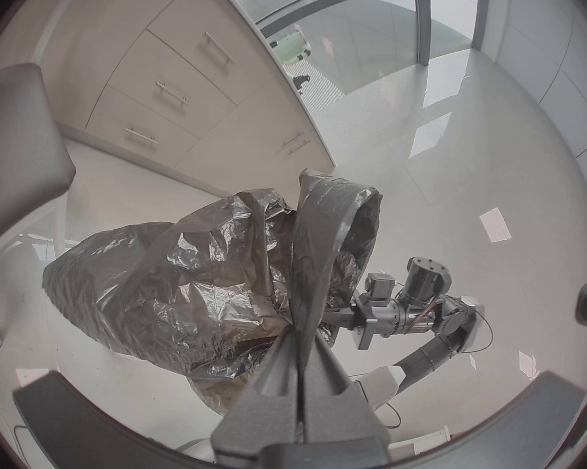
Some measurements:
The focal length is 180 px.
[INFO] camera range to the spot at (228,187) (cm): 107.7
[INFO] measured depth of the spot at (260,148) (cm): 88.2
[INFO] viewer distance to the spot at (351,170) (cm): 118.0
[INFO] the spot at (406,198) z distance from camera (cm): 99.8
